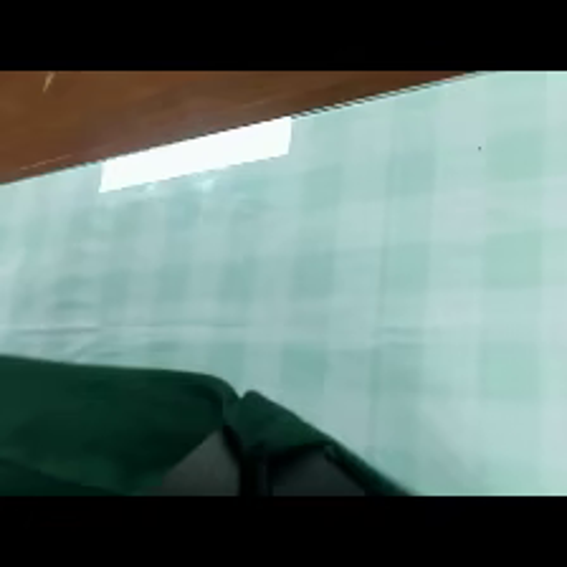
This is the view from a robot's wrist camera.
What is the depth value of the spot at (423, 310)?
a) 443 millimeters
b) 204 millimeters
a
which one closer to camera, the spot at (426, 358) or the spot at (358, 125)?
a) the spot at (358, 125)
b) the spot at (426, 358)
b
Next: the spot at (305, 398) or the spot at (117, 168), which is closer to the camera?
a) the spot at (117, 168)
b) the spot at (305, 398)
b
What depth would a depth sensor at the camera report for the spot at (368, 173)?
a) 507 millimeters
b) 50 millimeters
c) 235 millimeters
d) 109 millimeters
a
